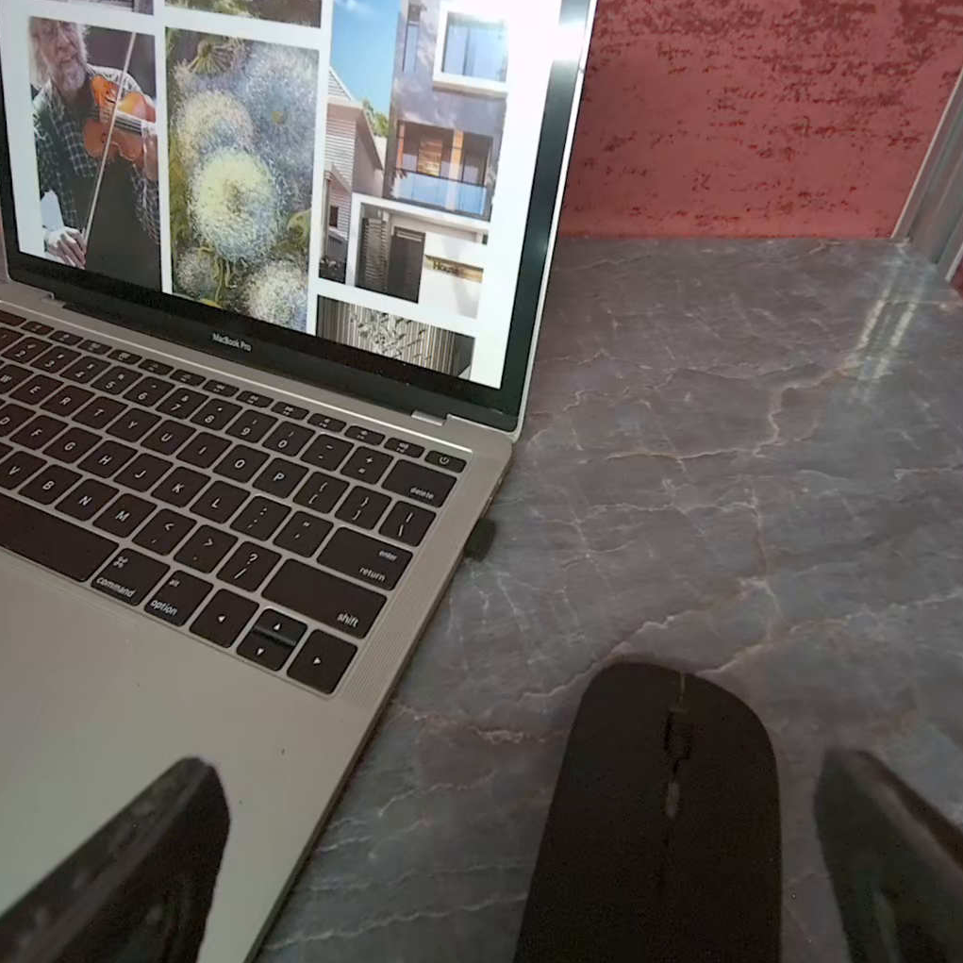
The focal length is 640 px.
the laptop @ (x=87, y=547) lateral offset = 0.16m to the left
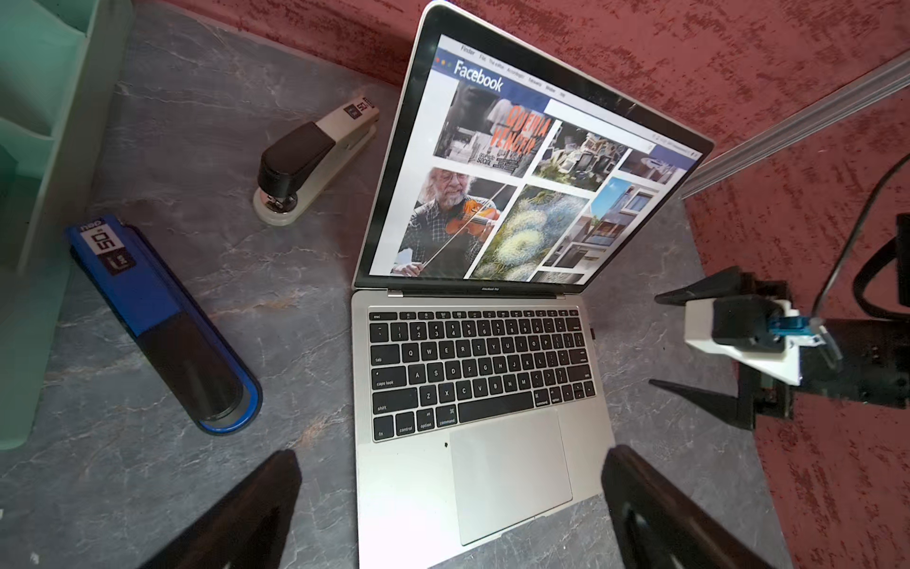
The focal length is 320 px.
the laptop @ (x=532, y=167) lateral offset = 0.06m to the right
